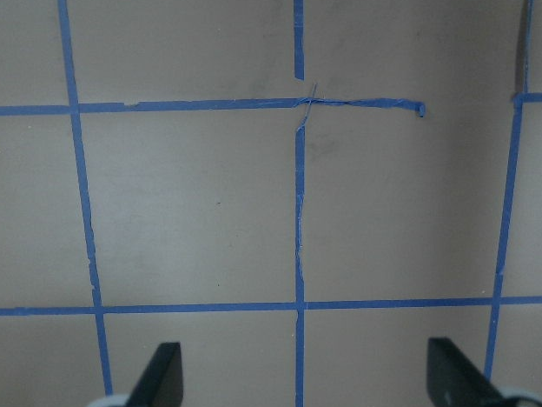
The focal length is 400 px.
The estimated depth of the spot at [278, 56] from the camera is 0.43 m.
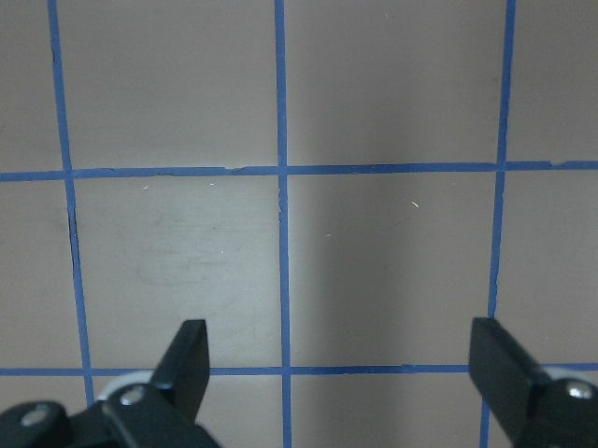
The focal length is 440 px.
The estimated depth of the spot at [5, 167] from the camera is 0.48 m.
